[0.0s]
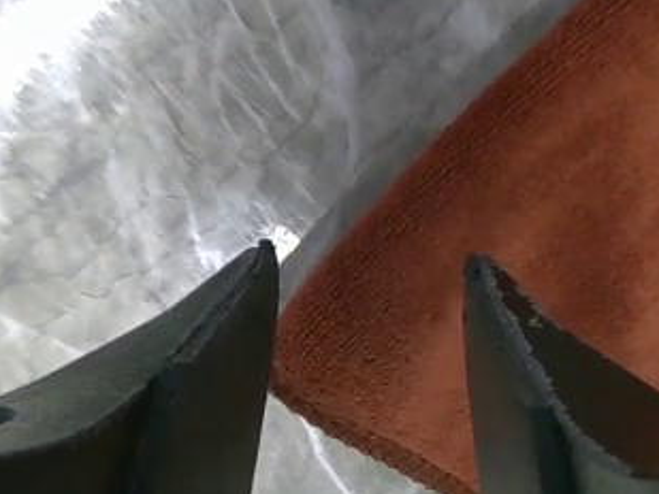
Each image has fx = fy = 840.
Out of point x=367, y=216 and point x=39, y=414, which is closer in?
Point x=39, y=414.
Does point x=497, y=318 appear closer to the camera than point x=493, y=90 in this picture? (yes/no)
Yes.
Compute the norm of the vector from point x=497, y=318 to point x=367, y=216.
5.9 centimetres.
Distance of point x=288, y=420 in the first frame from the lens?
19.5 centimetres.
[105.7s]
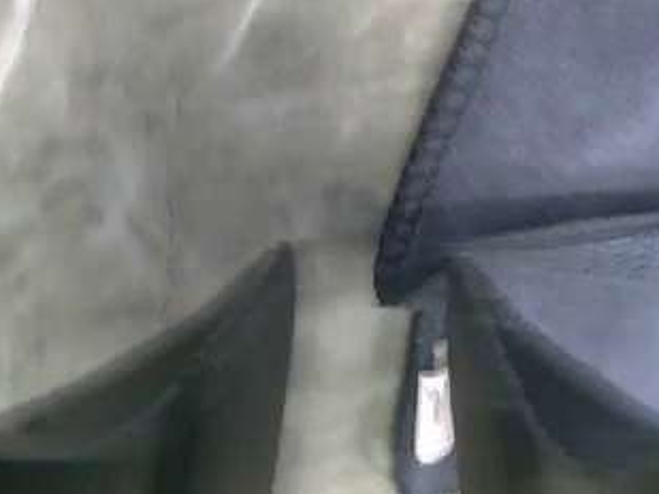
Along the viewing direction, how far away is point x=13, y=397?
15.3 centimetres.
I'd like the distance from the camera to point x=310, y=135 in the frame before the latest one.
16.4 centimetres.
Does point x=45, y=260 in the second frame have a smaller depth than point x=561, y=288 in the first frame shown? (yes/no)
Yes.
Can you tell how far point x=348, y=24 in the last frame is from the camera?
13.9 centimetres.
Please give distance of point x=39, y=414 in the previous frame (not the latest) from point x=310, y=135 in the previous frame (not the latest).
9.4 centimetres.
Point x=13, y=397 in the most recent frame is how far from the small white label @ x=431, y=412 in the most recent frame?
8.4 centimetres.
